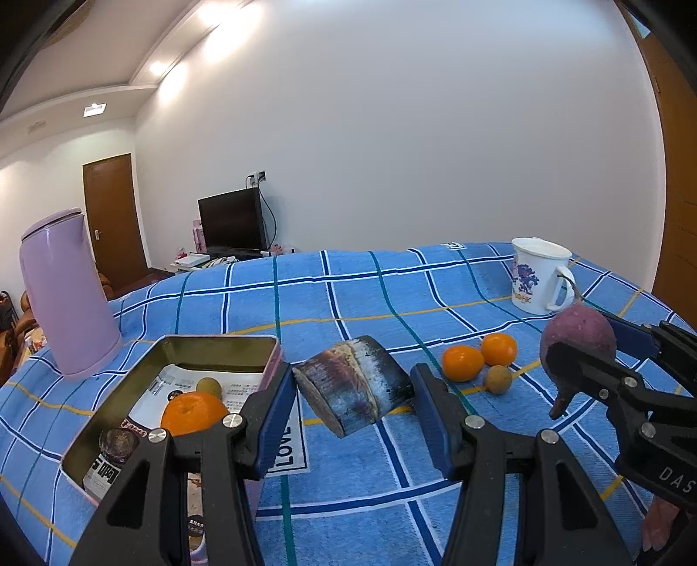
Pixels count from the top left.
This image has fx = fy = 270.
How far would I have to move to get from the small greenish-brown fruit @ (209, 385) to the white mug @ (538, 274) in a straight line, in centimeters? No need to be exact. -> Close to 41 cm.
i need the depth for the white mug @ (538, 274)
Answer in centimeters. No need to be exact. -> 30 cm, roughly.
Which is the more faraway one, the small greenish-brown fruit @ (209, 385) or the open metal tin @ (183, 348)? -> Looks like the open metal tin.
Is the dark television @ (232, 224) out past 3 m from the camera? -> no
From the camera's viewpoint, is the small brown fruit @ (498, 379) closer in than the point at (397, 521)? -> no
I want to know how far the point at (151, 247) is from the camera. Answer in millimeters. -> Approximately 3169 mm.
